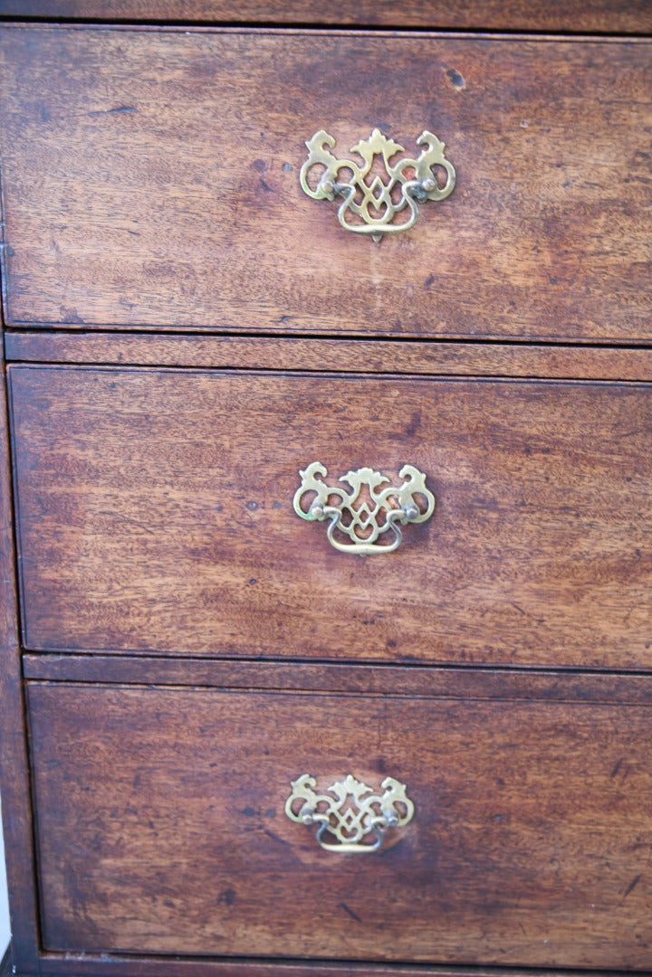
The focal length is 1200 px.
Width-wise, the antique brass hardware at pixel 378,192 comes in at 10.5 cm.
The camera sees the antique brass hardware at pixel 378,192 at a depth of 82.1 cm.
